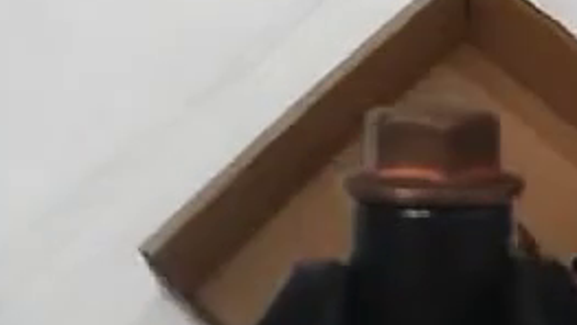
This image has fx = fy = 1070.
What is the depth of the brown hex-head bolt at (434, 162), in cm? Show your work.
Actual size: about 1.1 cm
Endpoints: (434, 106), (434, 205)
Size in pixels = 205 - 106 = 99 px
Depth = focal length * actual size / size in pixels = 1070 * 1.1 / 99 = 11.9 cm
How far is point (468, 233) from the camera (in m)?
0.111
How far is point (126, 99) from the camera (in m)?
0.397
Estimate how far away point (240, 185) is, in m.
0.340
